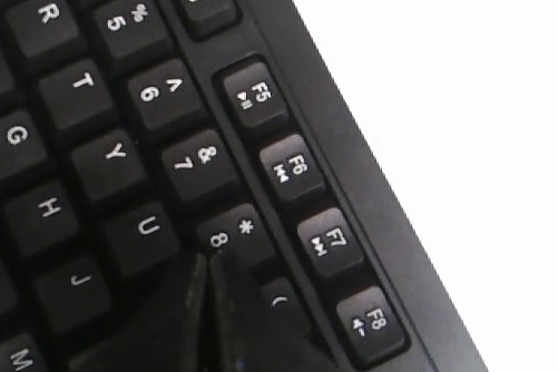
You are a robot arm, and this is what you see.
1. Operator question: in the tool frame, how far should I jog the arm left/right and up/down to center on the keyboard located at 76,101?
Left: 3.1 cm; up: 4.3 cm
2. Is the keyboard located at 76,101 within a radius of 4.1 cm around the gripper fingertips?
No
